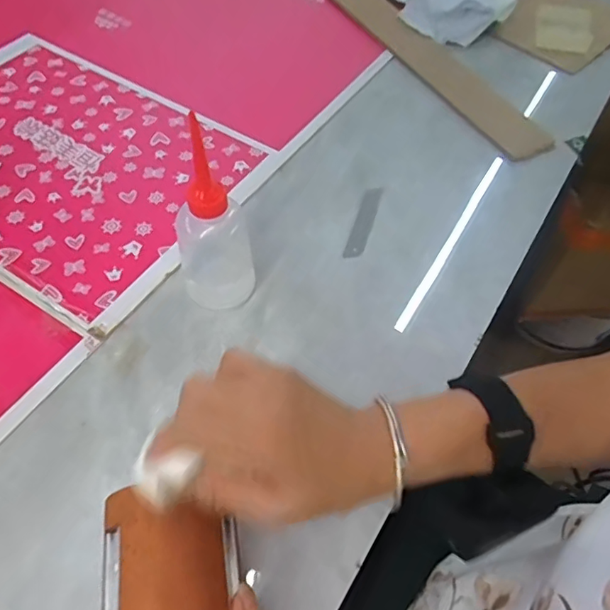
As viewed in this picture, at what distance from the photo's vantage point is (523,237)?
54.7 cm

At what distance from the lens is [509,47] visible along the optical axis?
0.76m

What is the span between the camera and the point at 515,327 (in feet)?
4.29

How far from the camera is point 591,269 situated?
0.86 m

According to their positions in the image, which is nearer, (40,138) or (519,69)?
(40,138)

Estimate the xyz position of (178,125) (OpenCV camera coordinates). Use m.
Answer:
(-0.147, -0.209, 0.610)

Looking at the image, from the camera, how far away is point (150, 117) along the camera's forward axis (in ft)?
2.02

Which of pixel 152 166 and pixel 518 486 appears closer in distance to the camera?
pixel 518 486

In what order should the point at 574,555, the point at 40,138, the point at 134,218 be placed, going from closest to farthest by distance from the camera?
the point at 574,555
the point at 134,218
the point at 40,138

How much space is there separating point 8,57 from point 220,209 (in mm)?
487

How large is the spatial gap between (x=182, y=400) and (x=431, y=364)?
0.23 metres

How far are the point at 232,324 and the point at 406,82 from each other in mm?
424

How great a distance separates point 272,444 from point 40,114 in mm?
541

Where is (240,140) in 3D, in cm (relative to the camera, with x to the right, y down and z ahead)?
(-7.4, -18.8, 59.8)

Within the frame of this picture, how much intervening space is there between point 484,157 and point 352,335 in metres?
0.32

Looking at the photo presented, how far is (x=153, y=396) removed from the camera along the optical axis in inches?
16.66

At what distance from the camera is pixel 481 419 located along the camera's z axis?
0.29 m

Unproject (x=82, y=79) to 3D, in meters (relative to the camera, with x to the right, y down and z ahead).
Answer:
(-0.276, -0.280, 0.652)

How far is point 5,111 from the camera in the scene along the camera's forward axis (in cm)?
61.6

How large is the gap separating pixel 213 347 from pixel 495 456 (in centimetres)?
24.8

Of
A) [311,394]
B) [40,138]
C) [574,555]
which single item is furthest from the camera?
[40,138]

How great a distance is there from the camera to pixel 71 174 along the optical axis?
559 millimetres

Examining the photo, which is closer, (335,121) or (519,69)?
(335,121)
